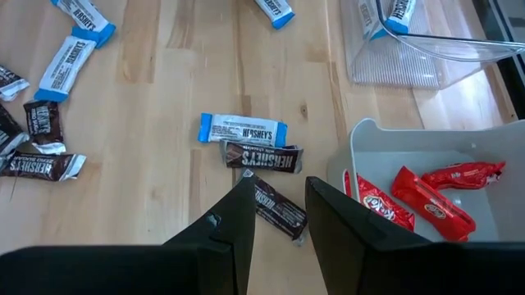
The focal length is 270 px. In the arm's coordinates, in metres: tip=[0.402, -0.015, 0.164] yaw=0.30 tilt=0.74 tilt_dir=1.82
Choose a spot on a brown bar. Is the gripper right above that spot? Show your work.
Brown bar: at (279, 211)
Where the gripper would land: (263, 227)
Offset right in the image ≈ 0.016 m
Offset up in the image ≈ 0.014 m
Image right, in the arm's axes = (cos(yaw), sin(yaw)) = (cos(0.30), sin(0.30)) = (0.955, 0.296)
Image up, in the arm's axes = (-sin(yaw), cos(yaw)) = (-0.296, 0.955)
Move = offset right × image right + offset up × image up = 0.016 × (0.955, 0.296) + 0.014 × (-0.296, 0.955) = (0.011, 0.018) m
Goal = tip + move = (0.402, -0.015) + (0.011, 0.018) = (0.413, 0.003) m
Distance to move = √(0.011² + 0.018²) = 0.021 m
Lined up (within 0.02 m)? 0.021 ≥ 0.02, so no
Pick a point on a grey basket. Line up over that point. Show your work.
Grey basket: at (426, 177)
Where the gripper would land: (263, 227)
Offset right in the image ≈ 0.169 m
Offset up in the image ≈ 0.049 m
Image right, in the arm's axes = (cos(yaw), sin(yaw)) = (cos(0.30), sin(0.30)) = (0.955, 0.296)
Image up, in the arm's axes = (-sin(yaw), cos(yaw)) = (-0.296, 0.955)
Move = offset right × image right + offset up × image up = 0.169 × (0.955, 0.296) + 0.049 × (-0.296, 0.955) = (0.147, 0.097) m
Goal = tip + move = (0.402, -0.015) + (0.147, 0.097) = (0.549, 0.082) m
Distance to move = √(0.147² + 0.097²) = 0.176 m
Lined up already (within 0.02 m)? 0.176 ≥ 0.02, so no
